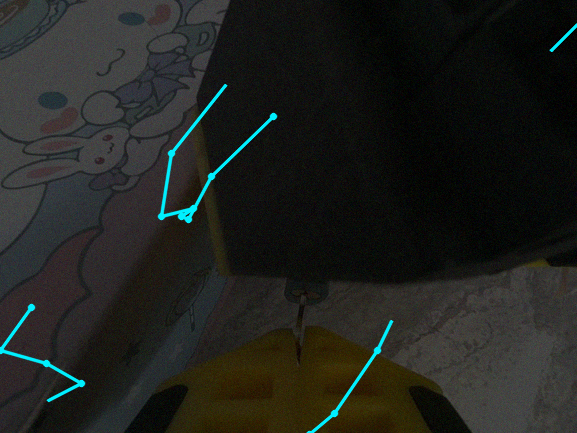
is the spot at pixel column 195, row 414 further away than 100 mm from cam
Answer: nope
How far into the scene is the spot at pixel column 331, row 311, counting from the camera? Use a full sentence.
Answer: The camera sees the spot at pixel column 331, row 311 at a depth of 136 mm.
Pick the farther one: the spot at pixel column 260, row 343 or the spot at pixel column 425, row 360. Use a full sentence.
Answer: When the spot at pixel column 260, row 343 and the spot at pixel column 425, row 360 are compared by camera distance, the farther is the spot at pixel column 425, row 360.
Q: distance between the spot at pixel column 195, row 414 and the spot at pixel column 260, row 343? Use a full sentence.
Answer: The distance separating the spot at pixel column 195, row 414 and the spot at pixel column 260, row 343 is roughly 27 mm.
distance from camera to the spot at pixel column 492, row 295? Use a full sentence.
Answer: The picture puts the spot at pixel column 492, row 295 at a depth of 137 mm.
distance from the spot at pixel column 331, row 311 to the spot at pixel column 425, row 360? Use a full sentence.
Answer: The distance of the spot at pixel column 331, row 311 from the spot at pixel column 425, row 360 is about 38 mm.
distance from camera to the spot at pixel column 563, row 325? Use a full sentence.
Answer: The spot at pixel column 563, row 325 has a depth from the camera of 131 mm.
